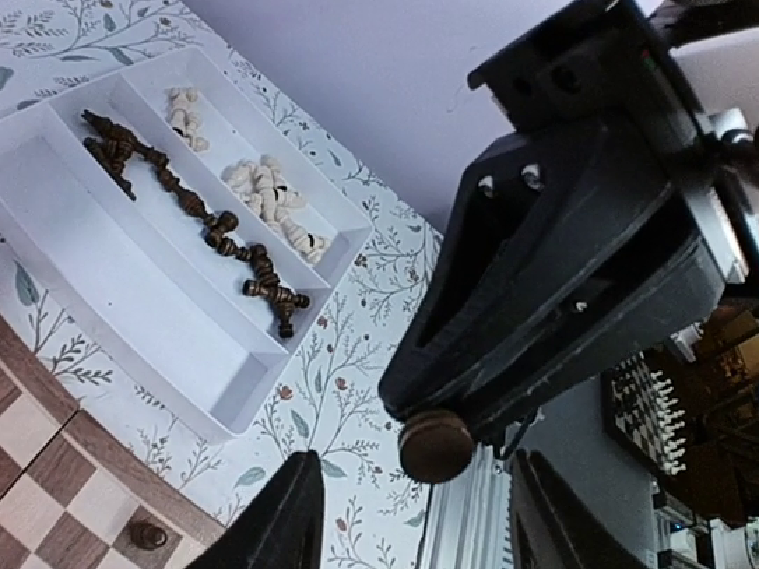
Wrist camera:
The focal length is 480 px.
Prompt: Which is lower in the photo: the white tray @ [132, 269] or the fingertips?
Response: The fingertips are lower in the photo.

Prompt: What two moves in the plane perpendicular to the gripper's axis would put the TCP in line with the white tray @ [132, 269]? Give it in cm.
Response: You'd move 20.0 cm left and 6.4 cm down.

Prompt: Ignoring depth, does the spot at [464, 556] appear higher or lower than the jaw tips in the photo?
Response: The spot at [464, 556] is lower in the photo.

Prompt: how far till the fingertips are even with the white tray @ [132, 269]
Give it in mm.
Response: Estimated 192 mm.

